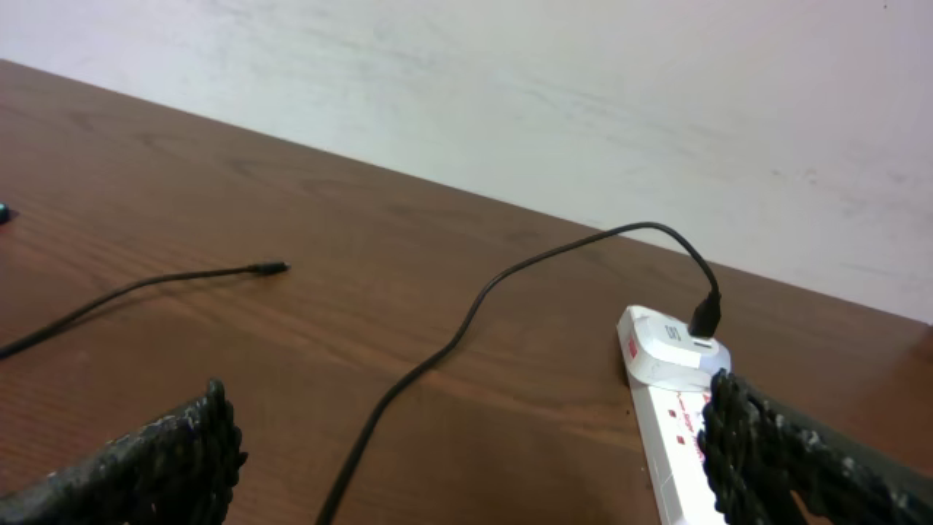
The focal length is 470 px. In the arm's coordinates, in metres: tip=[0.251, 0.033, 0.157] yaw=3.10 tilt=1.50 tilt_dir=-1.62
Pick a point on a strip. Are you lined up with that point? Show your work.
Strip: pixel (671, 401)
Going straight down, the gripper lands: below the image
Error right in the image ≈ 0.178 m
Error up in the image ≈ 0.179 m
Image right, in the arm's axes = (cos(yaw), sin(yaw)) = (cos(3.10), sin(3.10)) = (-0.999, 0.042)
Image up, in the arm's axes = (-sin(yaw), cos(yaw)) = (-0.042, -0.999)
Move = error right × image right + error up × image up = 0.178 × (-0.999, 0.042) + 0.179 × (-0.042, -0.999) = (-0.185, -0.171) m
Goal = tip + move = (0.251, 0.033) + (-0.185, -0.171) = (0.066, -0.138) m
Distance to move = √((-0.185)² + (-0.171)²) = 0.252 m
Lined up (within 0.02 m)? 0.252 ≥ 0.02, so no
